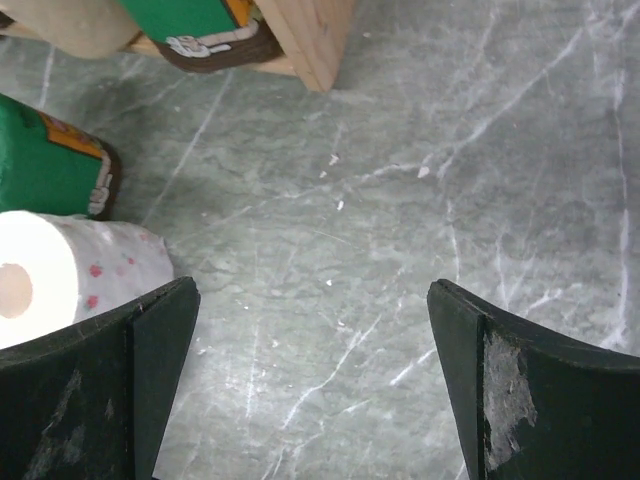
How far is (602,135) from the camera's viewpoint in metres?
0.304

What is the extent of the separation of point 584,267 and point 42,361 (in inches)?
13.43

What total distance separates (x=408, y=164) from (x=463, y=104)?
0.220 ft

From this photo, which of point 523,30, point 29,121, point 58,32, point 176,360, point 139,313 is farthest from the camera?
point 523,30

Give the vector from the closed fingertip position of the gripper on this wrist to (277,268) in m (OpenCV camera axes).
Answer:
(-0.041, 0.011, 0.201)

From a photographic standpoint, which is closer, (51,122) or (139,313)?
(139,313)

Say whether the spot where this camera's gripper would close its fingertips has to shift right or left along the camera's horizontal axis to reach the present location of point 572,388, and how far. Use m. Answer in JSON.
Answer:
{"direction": "right", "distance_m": 0.045}

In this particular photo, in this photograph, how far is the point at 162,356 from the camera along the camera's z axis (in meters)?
0.115

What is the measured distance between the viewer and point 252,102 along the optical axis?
364mm

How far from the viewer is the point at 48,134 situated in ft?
1.021

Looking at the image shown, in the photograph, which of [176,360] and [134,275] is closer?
[176,360]

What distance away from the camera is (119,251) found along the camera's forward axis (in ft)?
1.004

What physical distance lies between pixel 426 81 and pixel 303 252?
0.592 ft

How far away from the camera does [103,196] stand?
1.203 ft

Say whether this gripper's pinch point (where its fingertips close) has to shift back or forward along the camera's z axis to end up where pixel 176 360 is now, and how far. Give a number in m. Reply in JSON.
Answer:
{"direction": "back", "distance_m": 0.023}

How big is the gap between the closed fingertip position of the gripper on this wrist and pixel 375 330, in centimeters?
19.6

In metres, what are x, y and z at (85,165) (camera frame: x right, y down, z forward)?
(-0.212, -0.063, 0.342)

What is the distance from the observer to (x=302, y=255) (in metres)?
0.347

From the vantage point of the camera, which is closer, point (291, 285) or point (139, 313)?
point (139, 313)

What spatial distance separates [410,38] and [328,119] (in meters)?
0.099

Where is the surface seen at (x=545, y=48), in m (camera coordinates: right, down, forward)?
(0.177, -0.153, 0.316)

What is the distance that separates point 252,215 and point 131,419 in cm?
27.0

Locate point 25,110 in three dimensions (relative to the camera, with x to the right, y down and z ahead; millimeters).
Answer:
(-237, -99, 304)

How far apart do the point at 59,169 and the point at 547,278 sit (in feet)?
1.311

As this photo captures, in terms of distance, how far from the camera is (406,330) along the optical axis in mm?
325

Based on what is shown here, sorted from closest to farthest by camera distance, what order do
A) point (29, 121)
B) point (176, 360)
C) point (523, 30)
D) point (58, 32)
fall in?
point (176, 360) → point (58, 32) → point (29, 121) → point (523, 30)

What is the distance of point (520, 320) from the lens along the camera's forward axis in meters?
0.101
